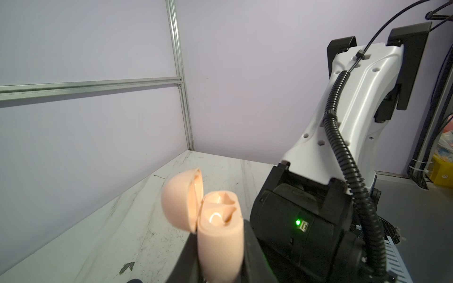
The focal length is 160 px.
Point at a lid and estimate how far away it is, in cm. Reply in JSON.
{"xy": [183, 190], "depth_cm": 7.2}
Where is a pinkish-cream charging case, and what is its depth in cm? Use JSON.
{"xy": [210, 216], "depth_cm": 7.1}
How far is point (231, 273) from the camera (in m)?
0.066
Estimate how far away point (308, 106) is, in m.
0.685
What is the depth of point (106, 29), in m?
0.547
